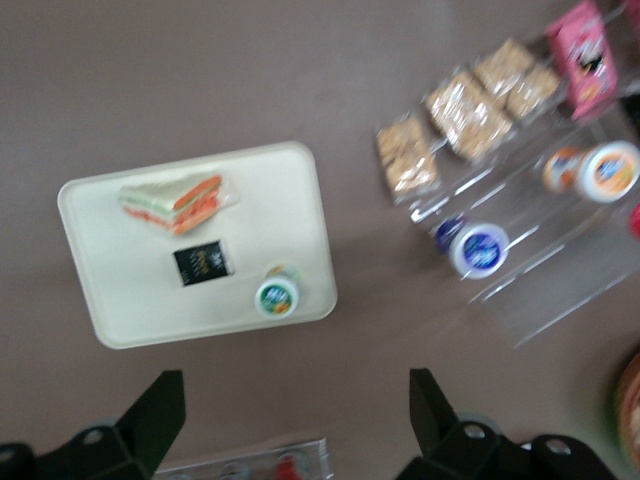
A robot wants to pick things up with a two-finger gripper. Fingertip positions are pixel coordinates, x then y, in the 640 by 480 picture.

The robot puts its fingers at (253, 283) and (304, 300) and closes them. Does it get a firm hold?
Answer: Yes

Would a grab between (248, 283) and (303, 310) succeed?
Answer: Yes

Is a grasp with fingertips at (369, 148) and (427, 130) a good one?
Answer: Yes

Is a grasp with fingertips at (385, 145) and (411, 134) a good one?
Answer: No

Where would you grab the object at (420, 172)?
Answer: [[375, 166], [434, 148]]

